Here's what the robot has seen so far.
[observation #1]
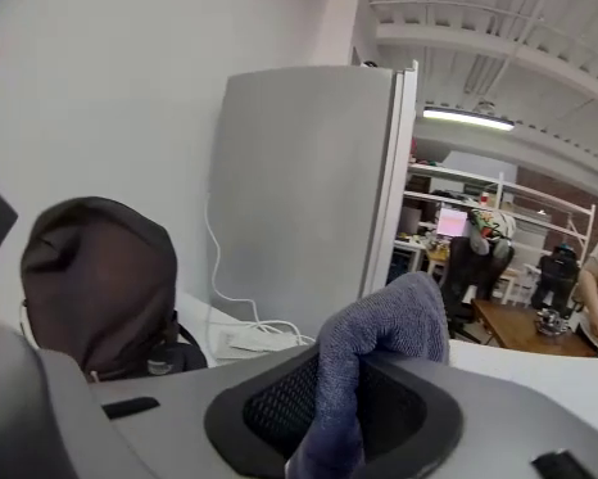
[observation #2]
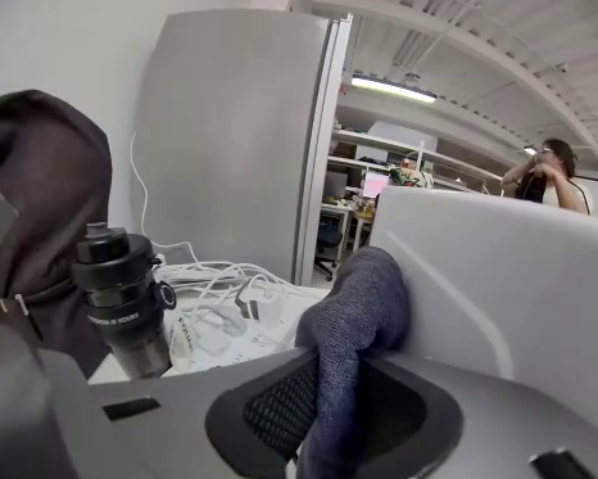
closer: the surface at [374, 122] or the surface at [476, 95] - the surface at [476, 95]
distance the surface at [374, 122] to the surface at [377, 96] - 0.58 m
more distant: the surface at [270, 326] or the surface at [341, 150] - the surface at [341, 150]
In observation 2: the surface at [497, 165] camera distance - 2.65 m
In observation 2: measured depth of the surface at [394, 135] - 3.19 m
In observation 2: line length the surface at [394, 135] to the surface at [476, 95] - 1.64 m
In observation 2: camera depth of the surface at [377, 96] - 2.76 m
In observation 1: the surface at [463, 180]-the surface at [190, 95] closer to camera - the surface at [190, 95]
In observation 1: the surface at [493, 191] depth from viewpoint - 2.03 m
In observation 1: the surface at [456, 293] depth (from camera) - 1.27 m
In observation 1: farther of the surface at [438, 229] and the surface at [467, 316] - the surface at [438, 229]
